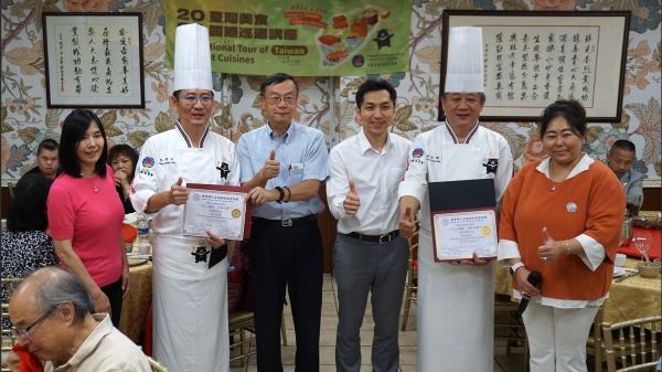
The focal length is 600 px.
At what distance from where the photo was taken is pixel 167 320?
2.59m

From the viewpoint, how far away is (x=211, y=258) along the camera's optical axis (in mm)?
2594

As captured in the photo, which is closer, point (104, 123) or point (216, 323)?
point (216, 323)

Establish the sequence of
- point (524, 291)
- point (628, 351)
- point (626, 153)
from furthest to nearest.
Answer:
point (626, 153), point (628, 351), point (524, 291)

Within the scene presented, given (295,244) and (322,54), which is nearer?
(295,244)

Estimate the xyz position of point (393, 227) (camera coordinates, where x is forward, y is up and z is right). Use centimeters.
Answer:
(267, -19, 28)

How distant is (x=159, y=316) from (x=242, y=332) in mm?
900

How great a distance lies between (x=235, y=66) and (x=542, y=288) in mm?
3245

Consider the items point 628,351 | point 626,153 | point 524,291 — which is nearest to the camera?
point 524,291

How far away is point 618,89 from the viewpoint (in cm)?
486

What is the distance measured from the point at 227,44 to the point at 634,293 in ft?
11.1

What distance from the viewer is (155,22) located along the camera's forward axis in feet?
15.6

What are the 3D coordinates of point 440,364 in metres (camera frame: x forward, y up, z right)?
(2.65, -0.78, 0.48)

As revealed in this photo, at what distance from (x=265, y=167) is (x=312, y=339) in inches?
33.5

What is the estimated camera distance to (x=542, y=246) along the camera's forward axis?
217 cm

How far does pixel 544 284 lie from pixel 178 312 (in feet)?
4.91

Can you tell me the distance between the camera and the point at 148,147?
2.56 metres

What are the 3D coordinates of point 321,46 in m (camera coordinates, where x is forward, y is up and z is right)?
(4.79, 1.10, -0.07)

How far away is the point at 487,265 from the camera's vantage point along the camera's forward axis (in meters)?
2.57

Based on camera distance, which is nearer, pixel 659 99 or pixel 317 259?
pixel 317 259

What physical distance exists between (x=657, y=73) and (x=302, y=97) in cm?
288

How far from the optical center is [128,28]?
15.7 feet

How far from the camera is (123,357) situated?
4.92 feet
